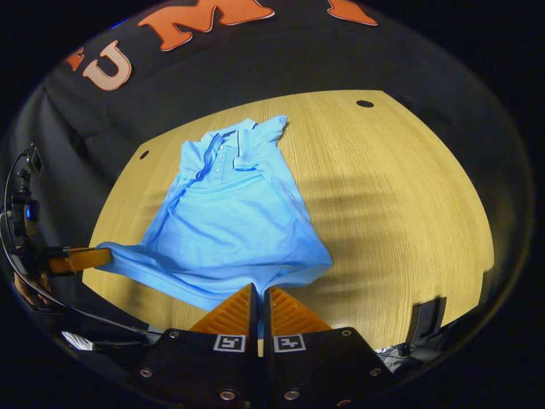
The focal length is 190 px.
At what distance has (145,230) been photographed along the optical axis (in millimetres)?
330

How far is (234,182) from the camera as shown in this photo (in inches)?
12.56

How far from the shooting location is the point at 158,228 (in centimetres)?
30.6

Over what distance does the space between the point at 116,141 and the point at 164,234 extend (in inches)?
27.71

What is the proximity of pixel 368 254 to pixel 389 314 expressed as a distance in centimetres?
9.8

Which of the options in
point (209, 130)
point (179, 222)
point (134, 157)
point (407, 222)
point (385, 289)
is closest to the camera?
point (385, 289)

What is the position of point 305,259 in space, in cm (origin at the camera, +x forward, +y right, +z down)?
(21.7, 4.3, 7.8)

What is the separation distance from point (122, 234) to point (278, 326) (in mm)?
472

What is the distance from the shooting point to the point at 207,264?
24.6 centimetres

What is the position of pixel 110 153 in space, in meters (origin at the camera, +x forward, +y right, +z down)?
(0.571, -0.750, -0.285)

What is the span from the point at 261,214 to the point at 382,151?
0.869 ft

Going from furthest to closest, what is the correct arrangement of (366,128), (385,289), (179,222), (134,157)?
(134,157) > (366,128) > (179,222) > (385,289)

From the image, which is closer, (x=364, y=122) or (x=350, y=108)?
(x=364, y=122)

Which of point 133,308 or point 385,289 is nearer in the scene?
point 385,289

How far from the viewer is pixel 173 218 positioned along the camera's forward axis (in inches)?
12.27

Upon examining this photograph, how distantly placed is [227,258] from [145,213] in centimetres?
27.7

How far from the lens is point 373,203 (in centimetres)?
24.0

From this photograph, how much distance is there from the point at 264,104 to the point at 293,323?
24.37 inches

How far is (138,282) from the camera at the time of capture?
0.25 m

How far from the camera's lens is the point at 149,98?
44.8 cm

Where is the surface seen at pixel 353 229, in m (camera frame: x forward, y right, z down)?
(0.228, 0.111, 0.038)

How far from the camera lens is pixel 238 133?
40.5cm

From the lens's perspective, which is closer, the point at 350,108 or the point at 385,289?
the point at 385,289
